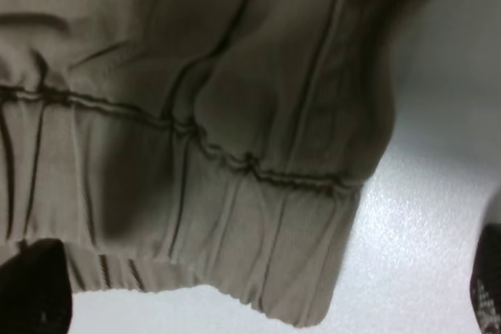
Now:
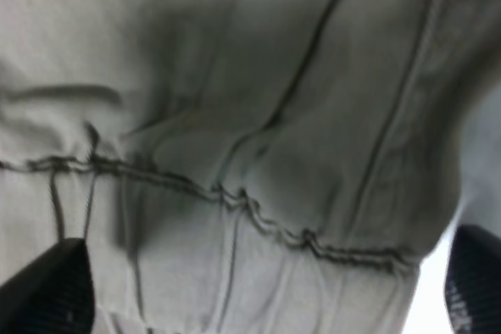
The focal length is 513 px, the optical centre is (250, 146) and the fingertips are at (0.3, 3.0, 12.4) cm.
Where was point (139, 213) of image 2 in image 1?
[89, 142]
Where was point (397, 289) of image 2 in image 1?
[336, 211]
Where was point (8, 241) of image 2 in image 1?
out of view
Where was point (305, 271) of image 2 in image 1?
[247, 194]
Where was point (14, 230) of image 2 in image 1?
out of view
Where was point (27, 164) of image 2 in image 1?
out of view
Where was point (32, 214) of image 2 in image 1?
out of view
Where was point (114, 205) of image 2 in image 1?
[64, 135]
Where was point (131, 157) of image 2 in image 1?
[81, 87]
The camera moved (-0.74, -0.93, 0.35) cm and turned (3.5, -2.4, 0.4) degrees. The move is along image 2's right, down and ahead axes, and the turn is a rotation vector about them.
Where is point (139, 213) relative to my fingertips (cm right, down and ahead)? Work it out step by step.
In image 1: (89, 142)
Lens distortion: small
Without the rotation = (89, 142) rotated by (-3.5, 2.4, -0.4) degrees = (112, 174)
Parallax in y = 174 - 213 = -39 px
Pixels from centre = 174 - 146 = 28 px
Depth = (focal length * move down - pixels from centre * move ahead) / parallax = (513 * (-0.93) - 28 * 0.35) / (-39) = (-477.09 - 9.8) / (-39) = -486.89 / (-39) = 12.5 cm
Right of the camera = (x - centre x) * depth / focal length = (139 - 250) * 12.5 / 513 = -2.7 cm
Down from the camera = (y - centre y) * depth / focal length = (213 - 146) * 12.5 / 513 = 1.6 cm
Offset = (right, down, depth) - fingertips = (-2.7, 1.6, 12.5) - (0.3, 3.0, 12.4) = (-3.0, -1.4, 0.1) cm
Between the fingers? maybe
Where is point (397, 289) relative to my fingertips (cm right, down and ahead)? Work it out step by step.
In image 1: (336, 211)
Lens distortion: small
Without the rotation = (336, 211) rotated by (-3.5, 2.4, -0.4) degrees = (360, 243)
Parallax in y = 243 - 289 = -46 px
Pixels from centre = 243 - 146 = 97 px
Depth = (focal length * move down - pixels from centre * move ahead) / parallax = (513 * (-0.93) - 97 * 0.35) / (-46) = (-477.09 - 33.95) / (-46) = -511.04 / (-46) = 11.1 cm
Right of the camera = (x - centre x) * depth / focal length = (397 - 250) * 11.1 / 513 = 3.2 cm
Down from the camera = (y - centre y) * depth / focal length = (289 - 146) * 11.1 / 513 = 3.1 cm
Offset = (right, down, depth) - fingertips = (3.2, 3.1, 11.1) - (0.3, 3.0, 12.4) = (2.9, 0.1, -1.3) cm
Between the fingers? maybe
